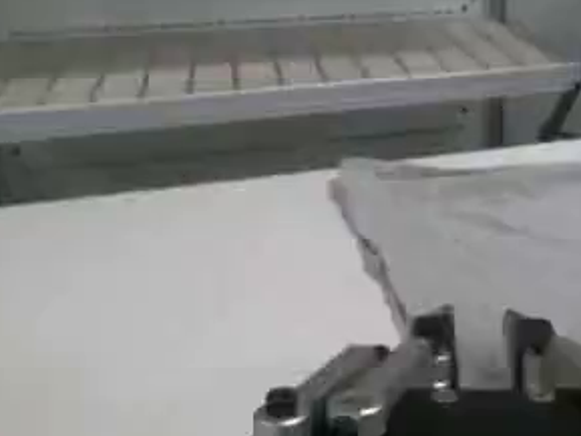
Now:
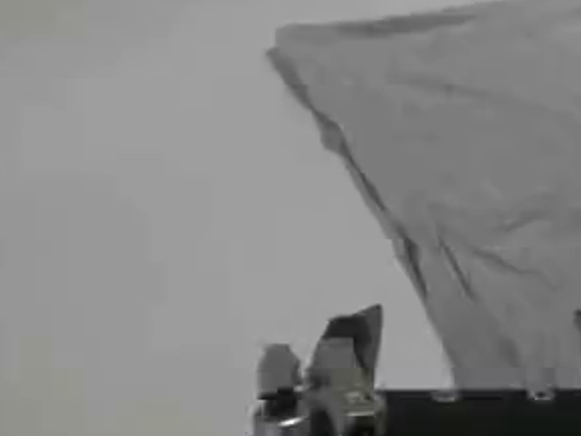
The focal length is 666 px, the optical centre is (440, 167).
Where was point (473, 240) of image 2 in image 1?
out of view
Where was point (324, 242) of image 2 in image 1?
out of view
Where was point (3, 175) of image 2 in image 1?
out of view
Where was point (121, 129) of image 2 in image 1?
out of view
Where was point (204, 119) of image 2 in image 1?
out of view
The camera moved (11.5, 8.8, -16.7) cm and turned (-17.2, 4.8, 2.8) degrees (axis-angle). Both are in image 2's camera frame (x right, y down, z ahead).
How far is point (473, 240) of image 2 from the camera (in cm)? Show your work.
Match in image 1: out of view, so can't triangulate
Depth by eye ≈ 33.3 cm
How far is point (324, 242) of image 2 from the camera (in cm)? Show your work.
Match in image 1: out of view, so can't triangulate
Depth by eye ≈ 33.4 cm
